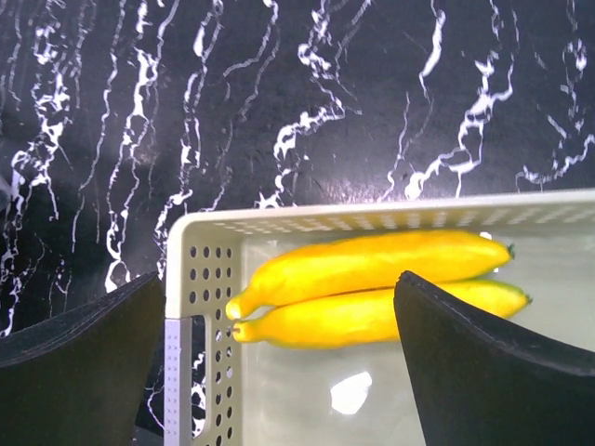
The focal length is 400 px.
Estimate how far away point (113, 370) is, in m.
0.10
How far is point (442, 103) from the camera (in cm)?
28.9
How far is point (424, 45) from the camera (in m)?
0.30
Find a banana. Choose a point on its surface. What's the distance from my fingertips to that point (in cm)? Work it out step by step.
Where the fingertips would meet: at (278, 278), depth: about 14.9 cm
Banana: at (341, 267), depth: about 25.2 cm
Ahead = object depth - fingertip depth = 25.2 - 14.9 = 10.3 cm
Right of the fingertips: about 3.8 cm
Down from the fingertips: about 0.6 cm
Straight-line distance = sqrt(ahead^2 + right^2 + down^2) = sqrt(10.3^2 + 3.8^2 + 0.6^2) = 11.0 cm
